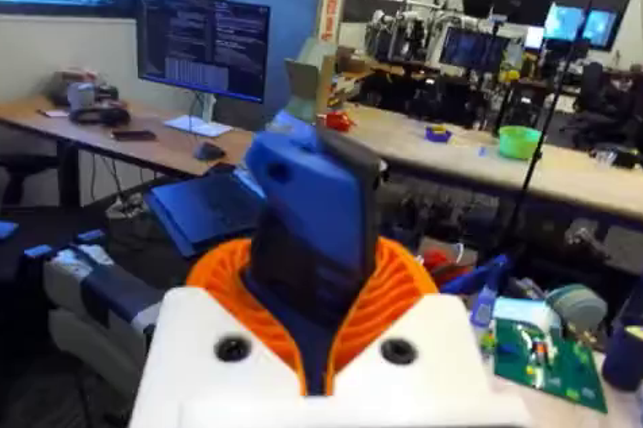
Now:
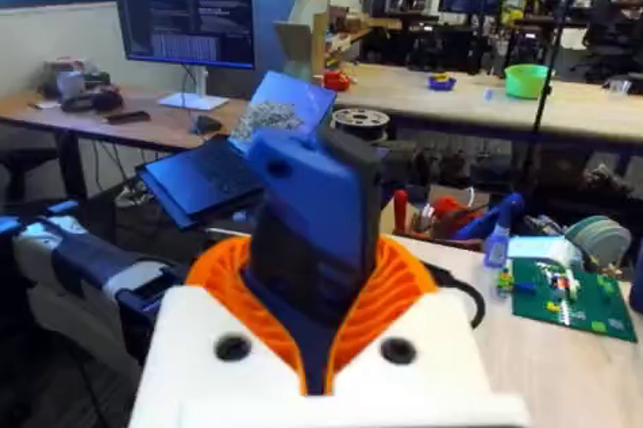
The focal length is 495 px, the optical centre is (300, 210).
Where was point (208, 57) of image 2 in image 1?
[219, 86]
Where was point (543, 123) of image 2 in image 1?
[531, 186]
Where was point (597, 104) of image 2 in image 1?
[583, 172]
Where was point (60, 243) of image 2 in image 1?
[90, 273]
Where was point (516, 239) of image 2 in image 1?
[501, 300]
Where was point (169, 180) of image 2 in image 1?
[174, 206]
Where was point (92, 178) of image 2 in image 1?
[87, 189]
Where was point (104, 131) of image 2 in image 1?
[110, 147]
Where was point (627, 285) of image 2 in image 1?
[601, 356]
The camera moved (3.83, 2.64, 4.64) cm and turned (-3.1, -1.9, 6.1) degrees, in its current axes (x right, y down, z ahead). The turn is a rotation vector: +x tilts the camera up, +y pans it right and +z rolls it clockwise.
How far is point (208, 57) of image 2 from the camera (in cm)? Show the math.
Same point in image 1: (219, 86)
Lens distortion: small
Corrected for the turn = (219, 86) rotated by (3.1, 1.9, -6.1) degrees = (220, 67)
Shift in x = 220 - 208 = 12 px
Pixels from centre = 220 - 300 = -80 px
Depth = (focal length · move right - pixels from centre · move ahead) / shift = (495 · 3.83 - (-80) · 4.64) / 12 = (1895.85 - (-371.2)) / 12 = 2267.05 / 12 = 188.9 cm
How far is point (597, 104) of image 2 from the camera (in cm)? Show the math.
Same point in image 1: (583, 172)
Lens distortion: small
Corrected for the turn = (583, 172) rotated by (3.1, 1.9, -6.1) degrees = (600, 112)
Shift in y = 112 - 104 = 8 px, too small to triangulate
Depth ≈ 206.0 cm
